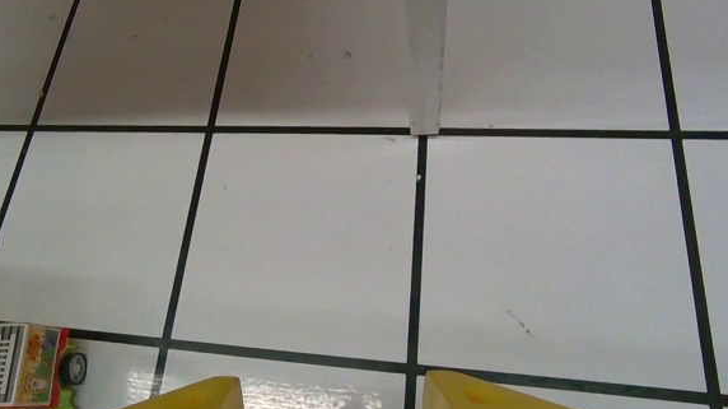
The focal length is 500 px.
1. Suppose a robot drags the grey-brown-topped green toy at (15, 382) a little to the left. Relative to the image, is that toward the centre or away from the centre?
Away from the centre.
2. If the image were rotated by four quarter turns, would the grey-brown-topped green toy at (15, 382) sit on the right or left?
Left.
